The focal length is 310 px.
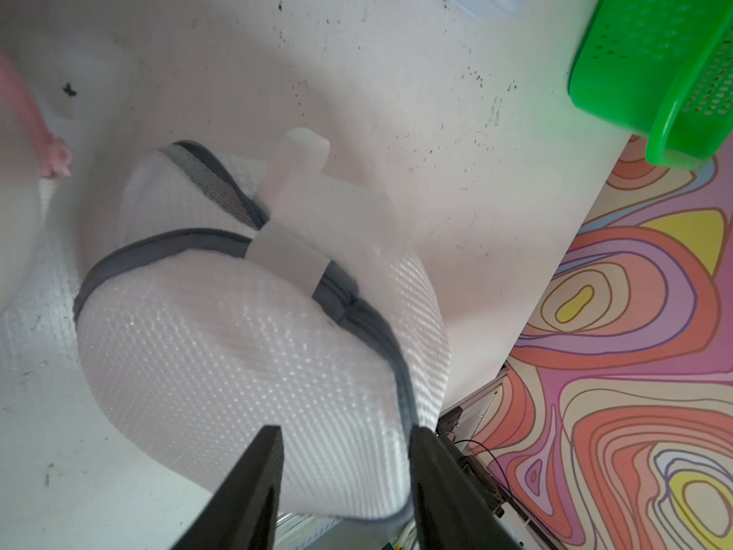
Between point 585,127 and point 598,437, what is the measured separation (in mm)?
586

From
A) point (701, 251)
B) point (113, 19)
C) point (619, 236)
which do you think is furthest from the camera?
point (619, 236)

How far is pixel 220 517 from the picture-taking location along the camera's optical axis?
0.061 m

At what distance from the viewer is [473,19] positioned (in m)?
0.206

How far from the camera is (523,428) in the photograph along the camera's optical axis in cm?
78.0

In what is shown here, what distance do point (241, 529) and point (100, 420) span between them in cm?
17.0

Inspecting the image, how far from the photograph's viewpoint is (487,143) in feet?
0.927

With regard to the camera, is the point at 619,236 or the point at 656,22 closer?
the point at 656,22

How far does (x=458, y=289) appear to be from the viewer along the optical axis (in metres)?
0.389

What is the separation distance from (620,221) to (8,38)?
78.5 centimetres

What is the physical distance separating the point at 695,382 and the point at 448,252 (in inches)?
21.53

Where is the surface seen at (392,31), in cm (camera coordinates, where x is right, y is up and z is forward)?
(1.4, 12.9, 17.3)

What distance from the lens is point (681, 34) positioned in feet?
0.792

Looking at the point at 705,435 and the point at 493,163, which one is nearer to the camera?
the point at 493,163

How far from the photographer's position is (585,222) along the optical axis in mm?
649

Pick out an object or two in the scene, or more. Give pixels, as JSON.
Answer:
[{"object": "laundry bag", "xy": [237, 343]}]

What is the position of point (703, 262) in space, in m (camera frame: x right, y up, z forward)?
(0.543, 0.019, 0.536)

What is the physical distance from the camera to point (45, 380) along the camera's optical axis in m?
0.140
